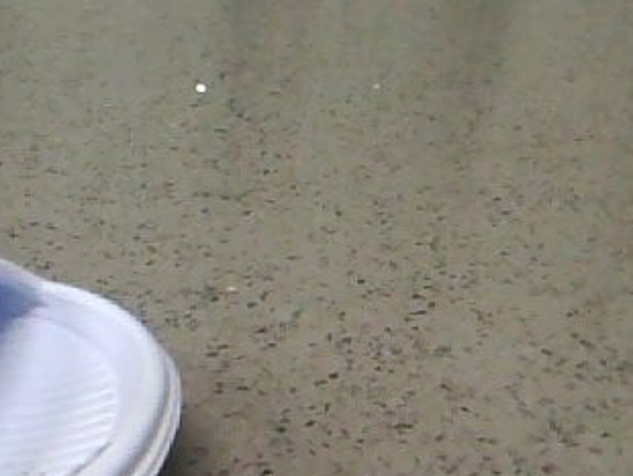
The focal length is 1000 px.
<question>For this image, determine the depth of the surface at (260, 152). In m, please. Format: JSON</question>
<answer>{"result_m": 0.361}</answer>
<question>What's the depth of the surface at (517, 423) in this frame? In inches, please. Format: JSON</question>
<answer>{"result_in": 9.0}</answer>
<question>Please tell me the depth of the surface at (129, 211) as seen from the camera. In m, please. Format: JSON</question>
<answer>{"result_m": 0.316}</answer>
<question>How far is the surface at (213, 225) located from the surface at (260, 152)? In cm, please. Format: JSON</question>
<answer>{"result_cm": 5.9}</answer>
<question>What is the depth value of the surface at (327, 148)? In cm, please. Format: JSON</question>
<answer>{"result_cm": 36.7}</answer>
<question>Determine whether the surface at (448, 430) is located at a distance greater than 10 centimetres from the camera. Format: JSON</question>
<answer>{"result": true}</answer>
